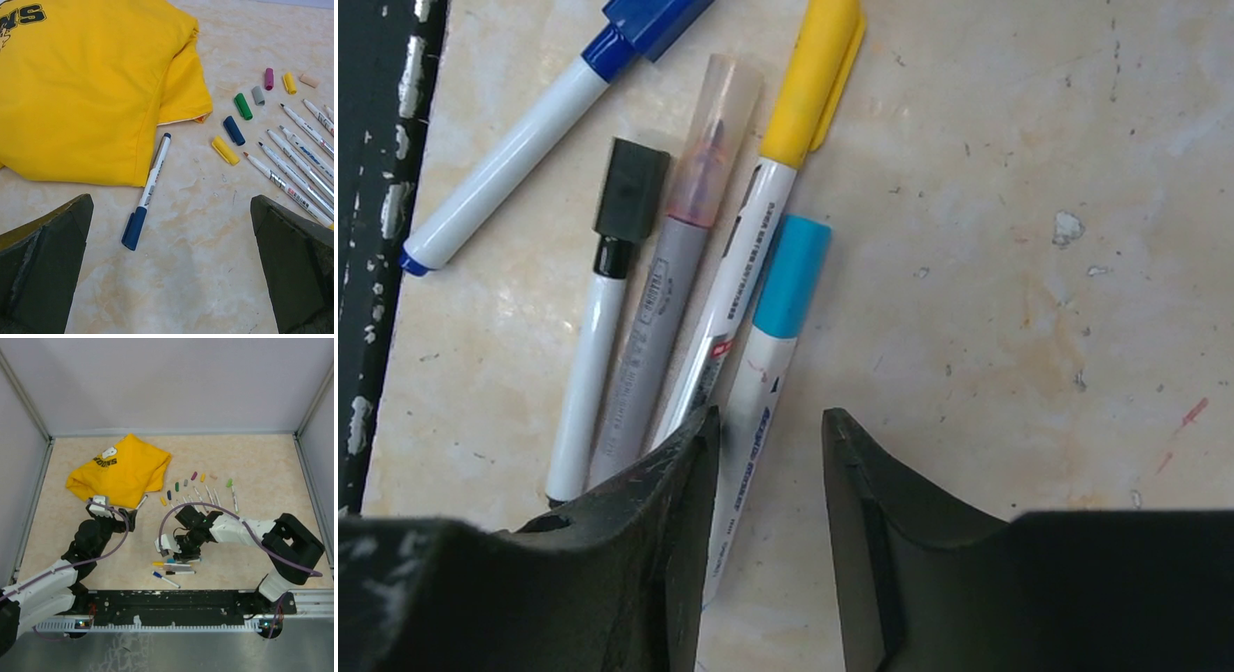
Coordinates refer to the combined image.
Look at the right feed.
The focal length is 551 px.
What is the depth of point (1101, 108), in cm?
13.6
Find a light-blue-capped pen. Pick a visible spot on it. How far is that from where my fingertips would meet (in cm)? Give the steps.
Where the fingertips would meet: at (771, 415), depth ≈ 14.9 cm
Light-blue-capped pen: at (789, 273), depth ≈ 13.8 cm
Forward = object depth - fingertip depth = 13.8 - 14.9 = -1.1 cm
Right of the fingertips ≈ 0.5 cm
Down from the fingertips ≈ -3.7 cm
Distance = √(forward² + right² + down²) = √((-1.1)² + 0.5² + (-3.7)²) = 3.9 cm
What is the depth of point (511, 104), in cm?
13.7
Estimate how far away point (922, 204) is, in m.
0.14
